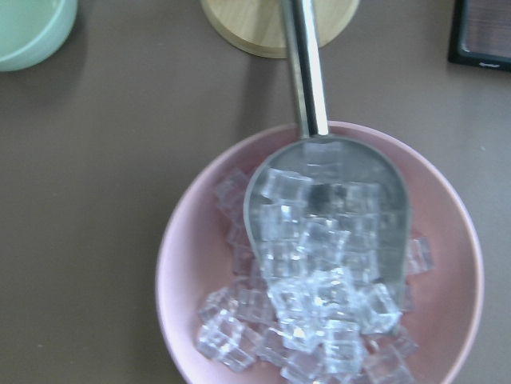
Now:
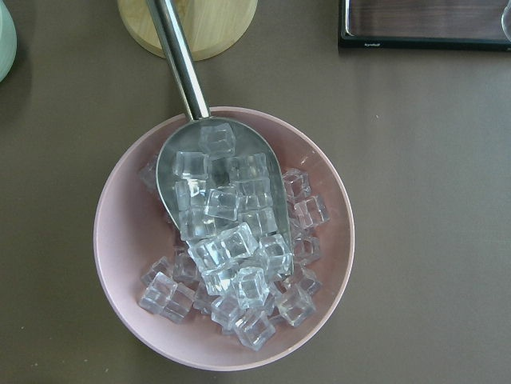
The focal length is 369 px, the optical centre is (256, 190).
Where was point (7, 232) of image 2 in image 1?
[38, 229]
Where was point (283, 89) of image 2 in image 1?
[377, 103]
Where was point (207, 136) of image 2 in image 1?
[313, 155]
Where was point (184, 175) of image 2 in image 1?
[278, 199]
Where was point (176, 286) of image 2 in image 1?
[241, 328]
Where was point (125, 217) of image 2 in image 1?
[191, 237]
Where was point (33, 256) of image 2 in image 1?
[64, 261]
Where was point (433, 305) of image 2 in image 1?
out of view
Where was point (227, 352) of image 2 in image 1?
out of view
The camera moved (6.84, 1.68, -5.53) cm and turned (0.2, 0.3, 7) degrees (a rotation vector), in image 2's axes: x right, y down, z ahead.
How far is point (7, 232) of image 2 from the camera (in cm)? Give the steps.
In image 1: (38, 229)
Lens distortion: small
Corrected for the turn = (38, 229) rotated by (-0.2, -0.3, -7) degrees = (42, 257)
Parallax in x = 42 - 7 = 35 px
Pixels from centre = 42 - 256 = -214 px
Depth = (focal length · move right - pixels from centre · move ahead) / parallax = (369 · 6.84 - (-214) · (-5.53)) / 35 = (2523.96 - 1183.42) / 35 = 1340.54 / 35 = 38.3 cm
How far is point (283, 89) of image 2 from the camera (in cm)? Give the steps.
In image 1: (377, 103)
Lens distortion: small
Corrected for the turn = (377, 103) rotated by (-0.2, -0.3, -7) degrees = (363, 91)
Parallax in x = 363 - 283 = 80 px
Pixels from centre = 363 - 256 = 107 px
Depth = (focal length · move right - pixels from centre · move ahead) / parallax = (369 · 6.84 - 107 · (-5.53)) / 80 = (2523.96 - (-591.71)) / 80 = 3115.67 / 80 = 38.9 cm
